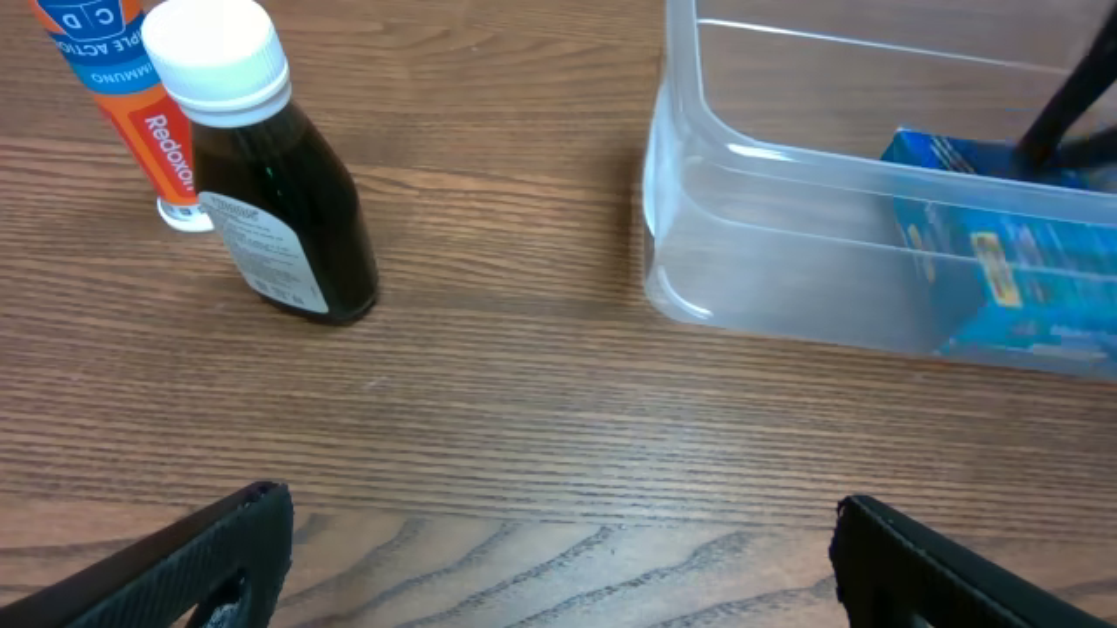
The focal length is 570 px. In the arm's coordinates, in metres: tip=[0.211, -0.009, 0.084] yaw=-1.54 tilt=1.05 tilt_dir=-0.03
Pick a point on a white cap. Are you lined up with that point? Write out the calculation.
White cap: at (219, 60)
Going straight down, the gripper lands at: (524, 598)
Offset right in the image ≈ -0.084 m
Offset up in the image ≈ 0.101 m
Image right, in the arm's axes = (cos(yaw), sin(yaw)) = (cos(-1.54), sin(-1.54)) = (0.031, -1.000)
Image up, in the arm's axes = (-sin(yaw), cos(yaw)) = (1.000, 0.031)
Move = offset right × image right + offset up × image up = -0.084 × (0.031, -1.000) + 0.101 × (1.000, 0.031) = (0.098, 0.087) m
New position = tip + move = (0.211, -0.009) + (0.098, 0.087) = (0.309, 0.078) m
Distance to move = √(0.098² + 0.087²) = 0.131 m
Lined up (within 0.02 m)? 0.131 ≥ 0.02, so no
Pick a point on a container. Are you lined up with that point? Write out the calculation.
Container: at (788, 262)
Going straight down, the gripper lands at: (524, 598)
Offset right in the image ≈ 0.086 m
Offset up in the image ≈ 0.102 m
Image right, in the arm's axes = (cos(yaw), sin(yaw)) = (cos(-1.54), sin(-1.54)) = (0.031, -1.000)
Image up, in the arm's axes = (-sin(yaw), cos(yaw)) = (1.000, 0.031)
Move = offset right × image right + offset up × image up = 0.086 × (0.031, -1.000) + 0.102 × (1.000, 0.031) = (0.105, -0.083) m
New position = tip + move = (0.211, -0.009) + (0.105, -0.083) = (0.316, -0.092) m
Distance to move = √(0.105² + (-0.083)²) = 0.134 m
Lined up (within 0.02 m)? 0.134 ≥ 0.02, so no
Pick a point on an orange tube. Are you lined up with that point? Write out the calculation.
Orange tube: at (112, 88)
Going straight down, the gripper lands at: (524, 598)
Offset right in the image ≈ -0.146 m
Offset up in the image ≈ 0.141 m
Image right, in the arm's axes = (cos(yaw), sin(yaw)) = (cos(-1.54), sin(-1.54)) = (0.031, -1.000)
Image up, in the arm's axes = (-sin(yaw), cos(yaw)) = (1.000, 0.031)
Move = offset right × image right + offset up × image up = -0.146 × (0.031, -1.000) + 0.141 × (1.000, 0.031) = (0.136, 0.150) m
New position = tip + move = (0.211, -0.009) + (0.136, 0.150) = (0.347, 0.141) m
Distance to move = √(0.136² + 0.150²) = 0.202 m
Lined up (within 0.02 m)? 0.202 ≥ 0.02, so no
